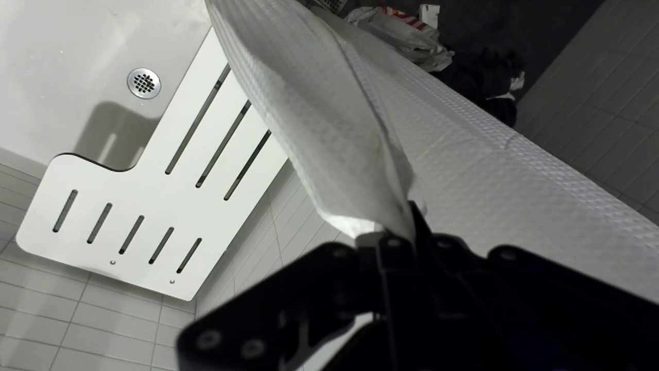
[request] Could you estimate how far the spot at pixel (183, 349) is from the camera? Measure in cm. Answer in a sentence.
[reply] Looking through the camera, the spot at pixel (183, 349) is about 7.9 centimeters away.
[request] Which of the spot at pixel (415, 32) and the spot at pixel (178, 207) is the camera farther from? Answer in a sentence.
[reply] Of the spot at pixel (415, 32) and the spot at pixel (178, 207), the more distant from the viewpoint is the spot at pixel (415, 32).
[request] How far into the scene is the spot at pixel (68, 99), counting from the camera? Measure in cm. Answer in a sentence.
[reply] In this image, the depth of the spot at pixel (68, 99) is roughly 134.5 centimeters.
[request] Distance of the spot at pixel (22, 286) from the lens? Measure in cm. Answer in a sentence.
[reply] From the viewpoint of this photo, the spot at pixel (22, 286) is 100.8 centimeters away.
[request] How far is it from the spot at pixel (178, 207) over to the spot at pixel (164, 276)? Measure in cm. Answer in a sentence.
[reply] In the real scene, the spot at pixel (178, 207) and the spot at pixel (164, 276) are separated by 25.7 centimeters, point to point.
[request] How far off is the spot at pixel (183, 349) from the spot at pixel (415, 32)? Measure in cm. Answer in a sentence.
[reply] The spot at pixel (415, 32) and the spot at pixel (183, 349) are 138.7 centimeters apart.
